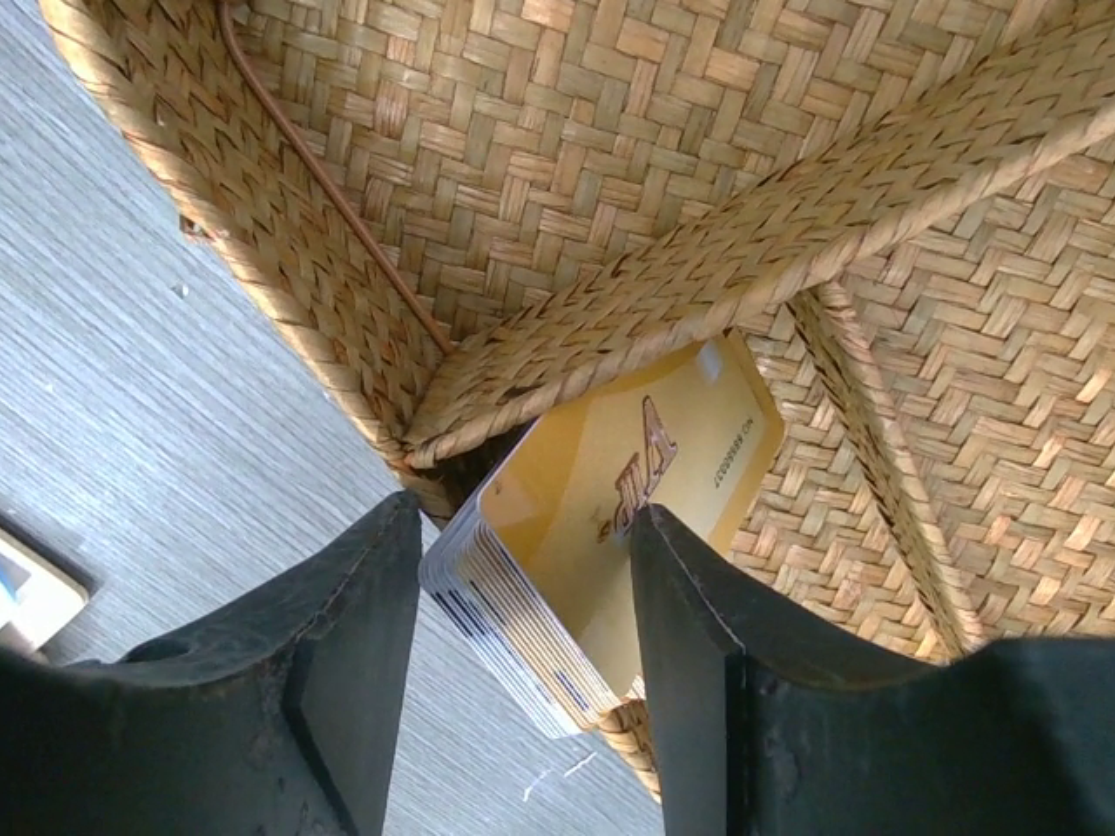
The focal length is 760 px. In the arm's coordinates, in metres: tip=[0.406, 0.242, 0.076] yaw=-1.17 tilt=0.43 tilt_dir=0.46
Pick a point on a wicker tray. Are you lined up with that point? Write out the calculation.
Wicker tray: at (939, 187)
Spot straight below the gripper: (525, 506)
Offset right in the picture ≈ 0.067 m
Offset up in the picture ≈ 0.062 m
Picture right, in the arm's axes = (cos(yaw), sin(yaw)) = (cos(-1.17), sin(-1.17)) = (0.390, -0.921)
Picture up, in the arm's axes = (-sin(yaw), cos(yaw)) = (0.921, 0.390)
Move = offset right × picture right + offset up × picture up = 0.067 × (0.390, -0.921) + 0.062 × (0.921, 0.390) = (0.083, -0.038) m
New position = tip + move = (0.406, 0.242) + (0.083, -0.038) = (0.489, 0.204) m
Length of the move = √(0.083² + (-0.038)²) = 0.091 m
Lined up (within 0.02 m)? 0.091 ≥ 0.02, so no
